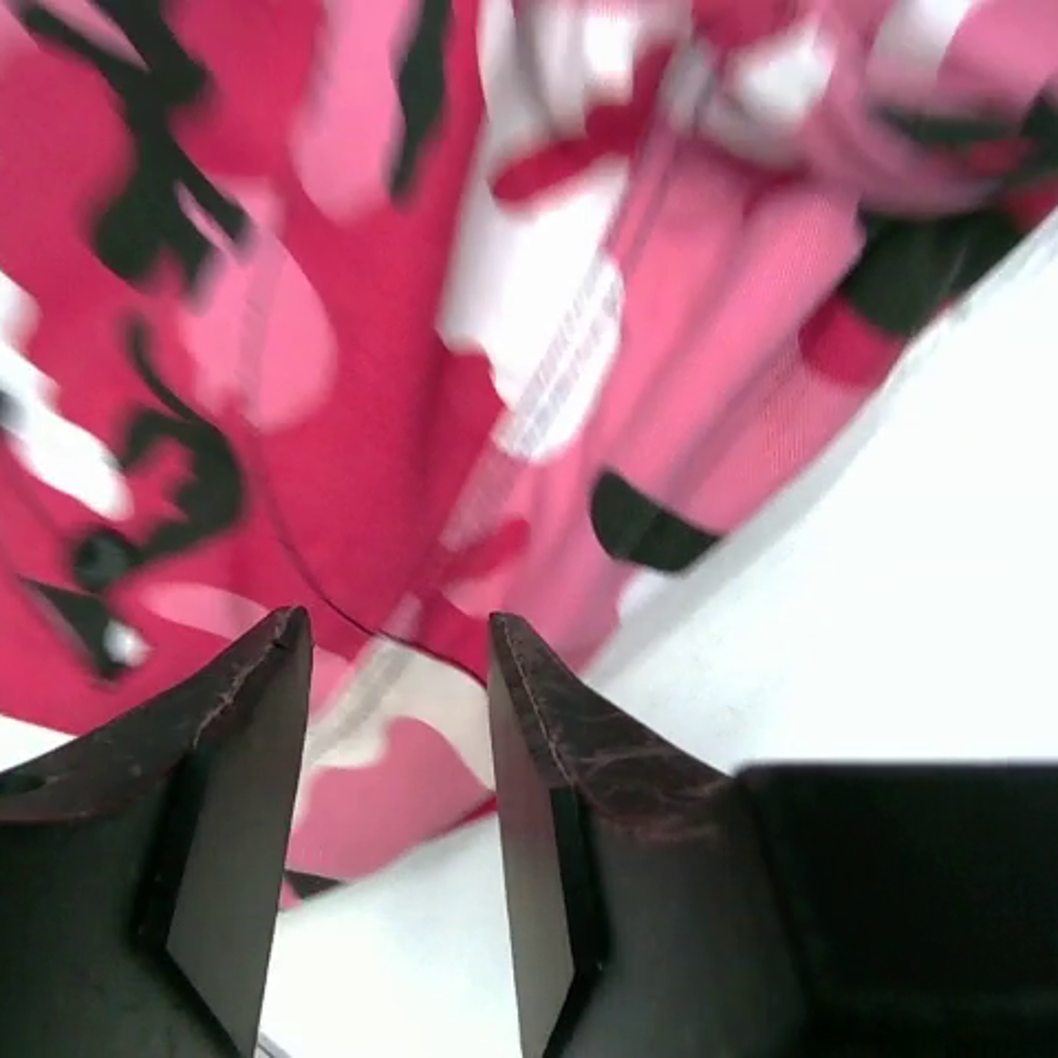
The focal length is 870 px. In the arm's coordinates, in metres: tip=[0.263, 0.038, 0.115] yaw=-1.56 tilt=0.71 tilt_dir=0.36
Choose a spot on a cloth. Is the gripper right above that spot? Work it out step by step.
Cloth: pixel (400, 287)
Going straight down, the gripper lands at: (491, 539)
Offset right in the picture: about -0.024 m
Offset up in the picture: about 0.061 m
Picture right, in the arm's axes = (cos(yaw), sin(yaw)) = (cos(-1.56), sin(-1.56)) = (0.011, -1.000)
Picture up, in the arm's axes = (-sin(yaw), cos(yaw)) = (1.000, 0.011)
Move = offset right * picture right + offset up * picture up = -0.024 * (0.011, -1.000) + 0.061 * (1.000, 0.011) = (0.061, 0.025) m
Target = tip + move = (0.263, 0.038) + (0.061, 0.025) = (0.324, 0.063) m
Distance to move = sqrt(0.061^2 + 0.025^2) = 0.066 m
Lined up (within 0.02 m)? 0.066 >= 0.02, so no
